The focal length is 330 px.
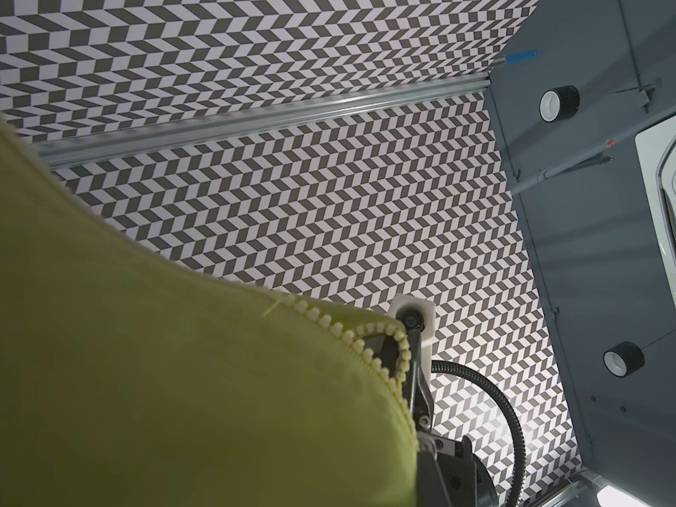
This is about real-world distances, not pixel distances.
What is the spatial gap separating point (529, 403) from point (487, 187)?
0.511m

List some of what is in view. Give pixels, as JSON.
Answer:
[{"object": "pale zipper", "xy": [372, 350]}]

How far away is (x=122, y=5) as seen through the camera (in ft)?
1.419

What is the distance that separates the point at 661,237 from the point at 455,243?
1.035 metres

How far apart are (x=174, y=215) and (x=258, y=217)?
0.145m

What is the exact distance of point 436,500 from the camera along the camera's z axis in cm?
6.5

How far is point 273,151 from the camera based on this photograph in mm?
709

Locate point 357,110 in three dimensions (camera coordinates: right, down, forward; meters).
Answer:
(0.052, -0.282, 0.728)

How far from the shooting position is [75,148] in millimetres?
638

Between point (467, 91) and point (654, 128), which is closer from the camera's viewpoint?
point (467, 91)

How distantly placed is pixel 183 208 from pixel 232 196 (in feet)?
0.285

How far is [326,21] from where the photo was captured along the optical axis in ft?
1.695

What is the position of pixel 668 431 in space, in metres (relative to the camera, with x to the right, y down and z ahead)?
(1.785, 0.900, 1.429)

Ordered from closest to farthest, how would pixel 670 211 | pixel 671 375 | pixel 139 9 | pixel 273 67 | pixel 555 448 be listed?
pixel 139 9 < pixel 273 67 < pixel 555 448 < pixel 670 211 < pixel 671 375

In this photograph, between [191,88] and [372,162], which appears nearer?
[191,88]

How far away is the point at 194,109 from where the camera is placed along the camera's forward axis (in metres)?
0.651

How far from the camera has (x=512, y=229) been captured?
75.9 centimetres

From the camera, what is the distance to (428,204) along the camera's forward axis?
74.0cm
